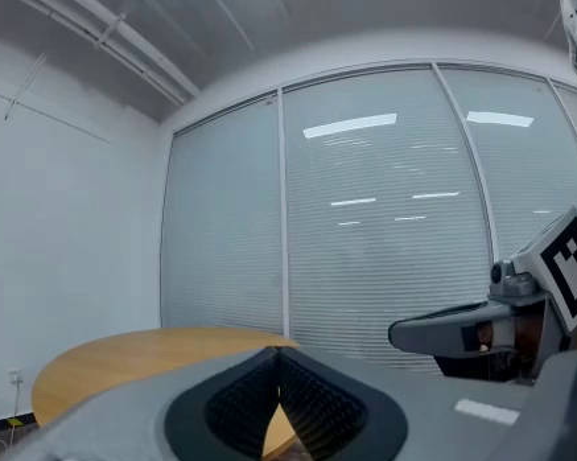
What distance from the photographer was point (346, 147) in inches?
44.73

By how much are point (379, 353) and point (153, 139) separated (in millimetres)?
2635

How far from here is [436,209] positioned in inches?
35.87

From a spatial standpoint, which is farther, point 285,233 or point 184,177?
point 184,177

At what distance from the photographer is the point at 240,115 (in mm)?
1498

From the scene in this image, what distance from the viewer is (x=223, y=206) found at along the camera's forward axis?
4.416ft

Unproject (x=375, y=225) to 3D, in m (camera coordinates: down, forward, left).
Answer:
(-0.032, 0.998, -0.453)

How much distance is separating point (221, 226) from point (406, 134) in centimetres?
129.9

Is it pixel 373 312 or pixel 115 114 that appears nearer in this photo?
pixel 373 312

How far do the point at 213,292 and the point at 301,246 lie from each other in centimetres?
67.4

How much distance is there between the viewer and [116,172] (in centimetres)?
136.5

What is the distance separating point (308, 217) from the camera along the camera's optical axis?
112.6cm

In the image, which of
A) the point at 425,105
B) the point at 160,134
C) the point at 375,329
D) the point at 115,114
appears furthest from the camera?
the point at 160,134

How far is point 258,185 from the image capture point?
4.229 ft

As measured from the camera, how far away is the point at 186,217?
56.99 inches

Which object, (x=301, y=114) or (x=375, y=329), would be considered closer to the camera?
(x=375, y=329)

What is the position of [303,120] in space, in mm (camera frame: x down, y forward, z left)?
(-743, 1274, -102)

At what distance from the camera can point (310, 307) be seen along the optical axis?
1.01m

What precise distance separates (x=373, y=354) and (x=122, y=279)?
1782mm

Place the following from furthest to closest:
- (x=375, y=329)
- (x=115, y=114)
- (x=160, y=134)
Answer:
(x=160, y=134) → (x=115, y=114) → (x=375, y=329)

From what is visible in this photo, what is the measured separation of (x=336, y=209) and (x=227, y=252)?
729 mm

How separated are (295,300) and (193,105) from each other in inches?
81.79

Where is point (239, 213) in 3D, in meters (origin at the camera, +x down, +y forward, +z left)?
(-0.116, 1.290, 0.321)
